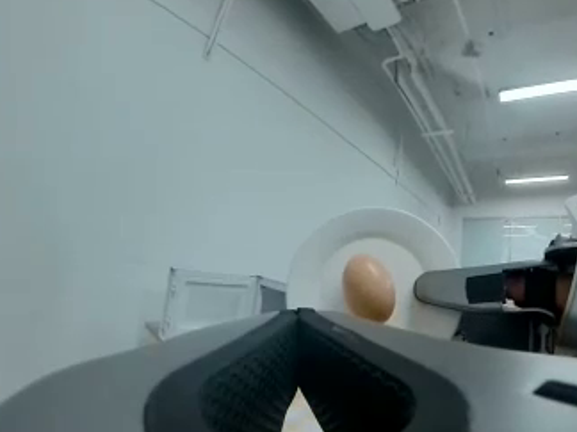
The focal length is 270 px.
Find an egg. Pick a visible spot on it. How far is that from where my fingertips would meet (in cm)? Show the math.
Where the fingertips would meet: pixel (310, 304), depth ≈ 11.0 cm
Egg: pixel (371, 283), depth ≈ 20.2 cm
Forward = object depth - fingertip depth = 20.2 - 11.0 = 9.2 cm
Right of the fingertips ≈ 5.5 cm
Down from the fingertips ≈ 2.8 cm
Distance = √(forward² + right² + down²) = √(9.2² + 5.5² + 2.8²) = 11.1 cm
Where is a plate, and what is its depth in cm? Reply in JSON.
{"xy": [410, 237], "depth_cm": 23.3}
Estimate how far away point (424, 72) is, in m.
2.456
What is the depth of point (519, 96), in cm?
207.7
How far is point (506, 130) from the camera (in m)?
4.033
